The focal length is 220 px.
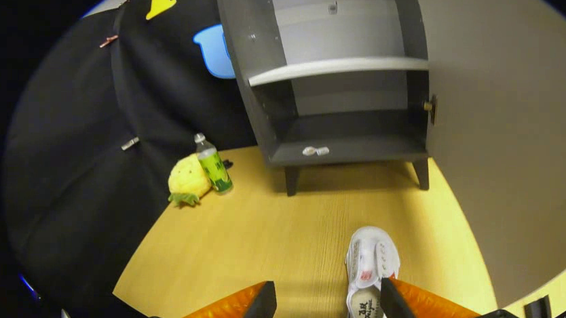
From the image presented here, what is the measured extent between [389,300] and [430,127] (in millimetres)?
399

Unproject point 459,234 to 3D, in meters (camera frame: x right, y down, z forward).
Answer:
(0.362, 0.175, 0.319)

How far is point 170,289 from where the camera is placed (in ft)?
1.266

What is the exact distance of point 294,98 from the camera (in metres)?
0.727

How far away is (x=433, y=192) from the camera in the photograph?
45.7 centimetres

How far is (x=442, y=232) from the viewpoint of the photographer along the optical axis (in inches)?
13.46

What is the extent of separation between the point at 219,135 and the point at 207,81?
0.283 m

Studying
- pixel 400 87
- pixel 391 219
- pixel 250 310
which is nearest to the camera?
pixel 250 310

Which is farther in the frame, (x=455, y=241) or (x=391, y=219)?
(x=391, y=219)

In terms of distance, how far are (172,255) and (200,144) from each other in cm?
37.7

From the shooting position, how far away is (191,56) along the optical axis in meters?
0.763

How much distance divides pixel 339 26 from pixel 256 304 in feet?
2.441

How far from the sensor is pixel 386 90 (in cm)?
61.5

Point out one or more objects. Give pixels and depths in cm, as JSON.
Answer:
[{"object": "yellow plush toy", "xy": [188, 180], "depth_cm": 66.0}, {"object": "yellow wooden table", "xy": [267, 237], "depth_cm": 48.8}, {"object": "grey shoe cabinet", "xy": [335, 54], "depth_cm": 60.3}, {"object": "green-labelled bottle", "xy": [213, 166], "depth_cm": 64.9}]

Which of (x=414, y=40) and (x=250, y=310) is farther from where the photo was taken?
(x=414, y=40)

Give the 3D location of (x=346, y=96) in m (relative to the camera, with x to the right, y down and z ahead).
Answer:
(0.198, -0.242, 0.676)

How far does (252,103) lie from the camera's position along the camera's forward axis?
0.466 metres

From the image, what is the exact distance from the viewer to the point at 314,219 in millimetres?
502
